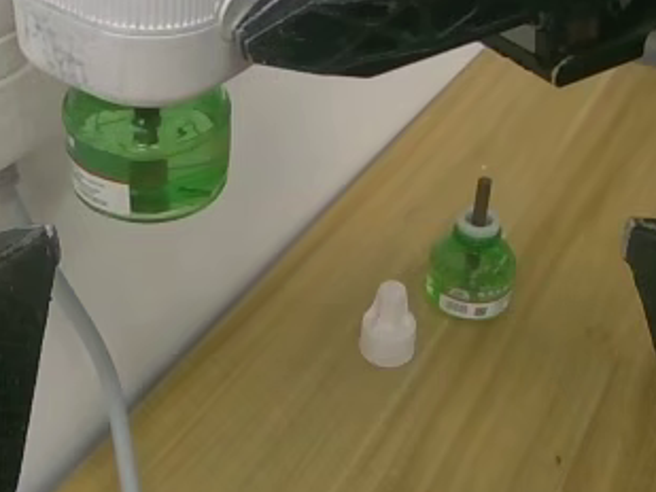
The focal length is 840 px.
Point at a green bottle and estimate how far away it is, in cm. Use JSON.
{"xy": [147, 164], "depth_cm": 19.1}
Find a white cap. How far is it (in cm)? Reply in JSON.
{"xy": [389, 323], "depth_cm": 37.5}
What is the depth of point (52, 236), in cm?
10.3
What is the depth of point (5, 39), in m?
0.22
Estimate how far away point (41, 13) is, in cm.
16.9
